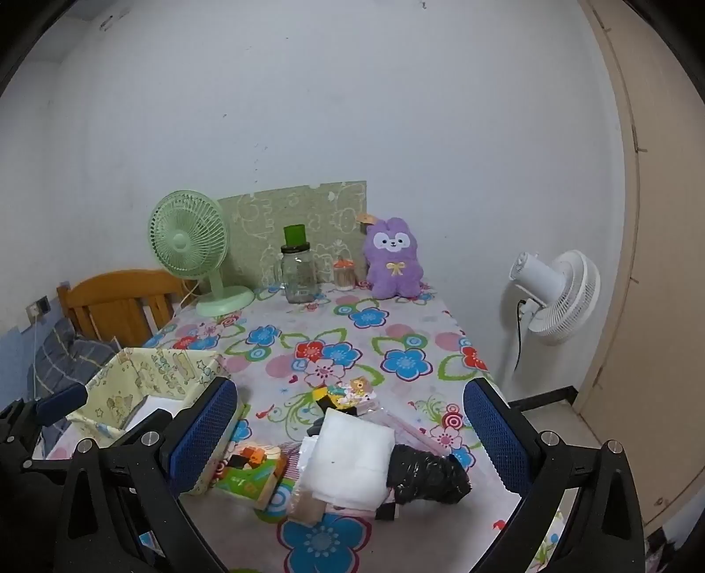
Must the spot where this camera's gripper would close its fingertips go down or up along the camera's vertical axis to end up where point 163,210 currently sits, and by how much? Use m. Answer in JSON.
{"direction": "up", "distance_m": 0.246}

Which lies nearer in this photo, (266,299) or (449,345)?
(449,345)

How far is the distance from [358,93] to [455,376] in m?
0.718

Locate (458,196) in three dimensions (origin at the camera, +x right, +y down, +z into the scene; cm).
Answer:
(30.8, -30.2, 69.1)

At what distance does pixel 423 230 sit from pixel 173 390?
0.704 m

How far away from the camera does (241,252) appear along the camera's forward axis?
0.762 m

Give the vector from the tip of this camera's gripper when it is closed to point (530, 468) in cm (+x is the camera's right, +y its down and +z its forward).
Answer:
(4.9, 1.0, -7.7)

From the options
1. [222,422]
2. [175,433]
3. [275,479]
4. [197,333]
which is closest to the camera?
[175,433]

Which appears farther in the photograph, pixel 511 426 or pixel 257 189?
pixel 257 189

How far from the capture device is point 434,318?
0.543 m

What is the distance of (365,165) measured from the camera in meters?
0.665

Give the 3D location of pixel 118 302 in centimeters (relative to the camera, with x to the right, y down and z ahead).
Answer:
(-91.8, 0.0, 78.5)

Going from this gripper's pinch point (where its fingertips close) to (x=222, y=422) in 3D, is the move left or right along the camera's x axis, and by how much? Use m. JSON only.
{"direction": "left", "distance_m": 0.051}

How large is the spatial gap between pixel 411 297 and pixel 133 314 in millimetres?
1003

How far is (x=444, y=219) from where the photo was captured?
720 mm

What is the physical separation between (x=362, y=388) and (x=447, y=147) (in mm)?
669

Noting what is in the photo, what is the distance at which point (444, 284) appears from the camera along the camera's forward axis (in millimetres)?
794

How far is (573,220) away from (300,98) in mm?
975

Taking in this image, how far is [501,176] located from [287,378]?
781 millimetres

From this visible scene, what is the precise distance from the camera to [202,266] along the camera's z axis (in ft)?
1.841

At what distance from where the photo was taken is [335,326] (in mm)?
544

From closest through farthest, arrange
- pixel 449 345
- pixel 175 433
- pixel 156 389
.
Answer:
pixel 175 433 → pixel 156 389 → pixel 449 345

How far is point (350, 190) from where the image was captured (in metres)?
0.694

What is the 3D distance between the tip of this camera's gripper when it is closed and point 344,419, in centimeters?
13.9

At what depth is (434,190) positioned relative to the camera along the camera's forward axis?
2.255 ft

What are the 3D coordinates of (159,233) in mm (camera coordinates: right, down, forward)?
(-444, -160, 504)

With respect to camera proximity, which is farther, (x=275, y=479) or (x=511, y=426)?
(x=275, y=479)
